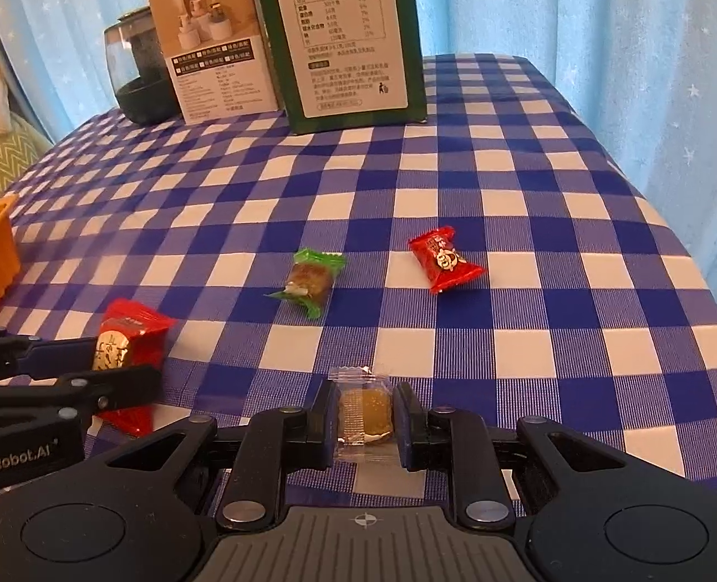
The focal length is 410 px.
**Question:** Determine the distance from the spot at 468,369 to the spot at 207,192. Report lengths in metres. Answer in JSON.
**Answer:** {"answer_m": 0.251}

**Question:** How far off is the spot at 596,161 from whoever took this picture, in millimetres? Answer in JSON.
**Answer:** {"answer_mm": 268}

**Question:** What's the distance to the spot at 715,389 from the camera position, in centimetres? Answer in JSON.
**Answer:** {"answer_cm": 14.0}

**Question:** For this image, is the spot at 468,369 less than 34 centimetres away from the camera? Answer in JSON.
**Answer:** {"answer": true}

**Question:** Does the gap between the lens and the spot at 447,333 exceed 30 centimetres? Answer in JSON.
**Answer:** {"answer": false}

